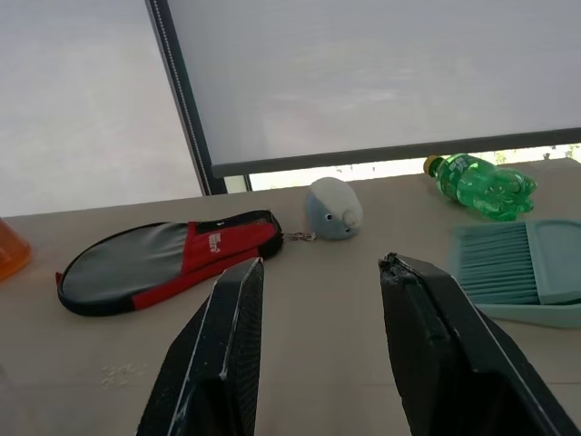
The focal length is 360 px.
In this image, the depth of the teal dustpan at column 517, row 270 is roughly 32 centimeters.
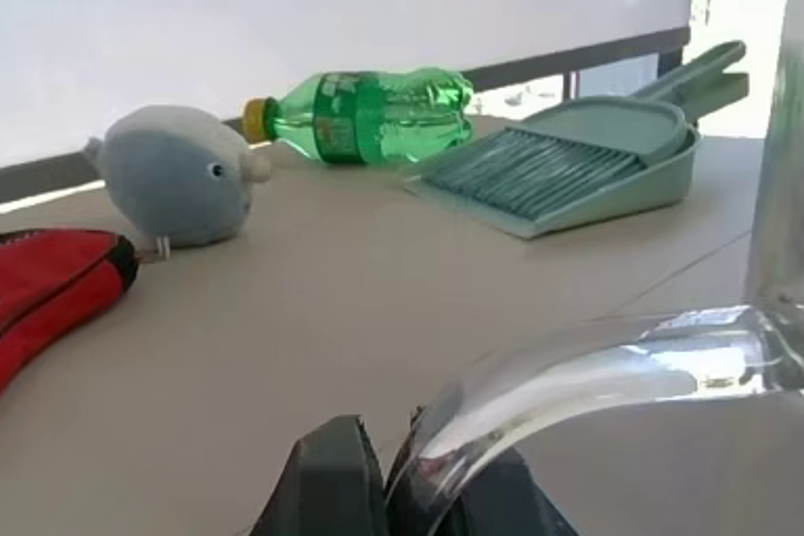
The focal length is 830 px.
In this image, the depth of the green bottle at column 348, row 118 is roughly 55 centimeters.
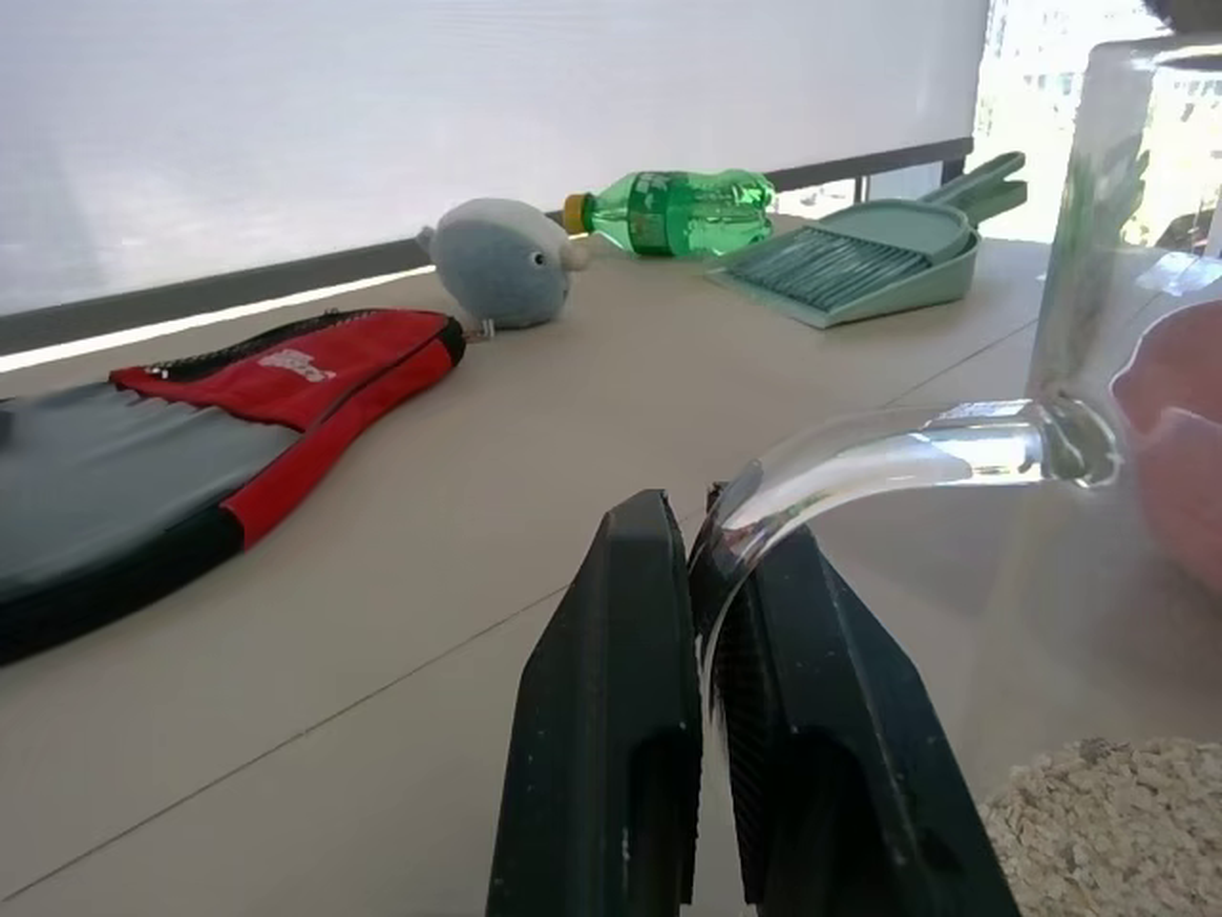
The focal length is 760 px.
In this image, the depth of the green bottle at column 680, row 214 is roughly 54 centimeters.
